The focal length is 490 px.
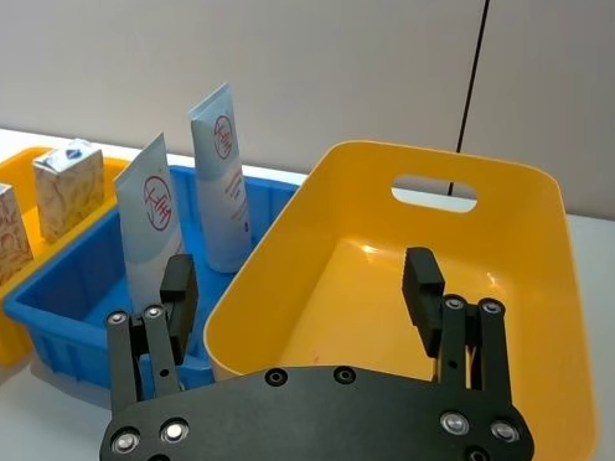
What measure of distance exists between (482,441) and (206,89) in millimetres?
585

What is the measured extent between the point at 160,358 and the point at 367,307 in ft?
1.00

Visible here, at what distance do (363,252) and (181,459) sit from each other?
0.39 meters

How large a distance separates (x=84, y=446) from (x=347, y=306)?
0.743ft

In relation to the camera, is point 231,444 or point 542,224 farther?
point 542,224

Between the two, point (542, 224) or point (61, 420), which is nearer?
point (61, 420)

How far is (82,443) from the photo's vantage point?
0.33 metres

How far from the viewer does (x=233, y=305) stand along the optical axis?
295mm

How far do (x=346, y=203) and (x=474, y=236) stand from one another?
0.12 m

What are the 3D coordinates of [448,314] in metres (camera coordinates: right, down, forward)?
(0.044, 0.026, 0.156)

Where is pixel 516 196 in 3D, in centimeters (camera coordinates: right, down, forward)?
(17.1, -2.8, 40.8)

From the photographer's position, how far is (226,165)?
0.40m

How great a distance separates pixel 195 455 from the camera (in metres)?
0.10

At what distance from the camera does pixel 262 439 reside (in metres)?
0.11

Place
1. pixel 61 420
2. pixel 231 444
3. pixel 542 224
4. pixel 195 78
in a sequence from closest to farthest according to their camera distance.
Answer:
pixel 231 444 < pixel 61 420 < pixel 542 224 < pixel 195 78

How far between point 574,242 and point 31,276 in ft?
1.70

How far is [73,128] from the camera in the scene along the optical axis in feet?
2.33

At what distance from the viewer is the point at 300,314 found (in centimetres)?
41.3

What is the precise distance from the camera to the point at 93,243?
40.8 cm

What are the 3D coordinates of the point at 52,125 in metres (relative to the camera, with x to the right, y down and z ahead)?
(-0.390, -0.160, 0.716)

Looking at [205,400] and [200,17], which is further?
[200,17]

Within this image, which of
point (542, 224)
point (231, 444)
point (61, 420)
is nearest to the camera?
point (231, 444)

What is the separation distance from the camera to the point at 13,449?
12.71 inches
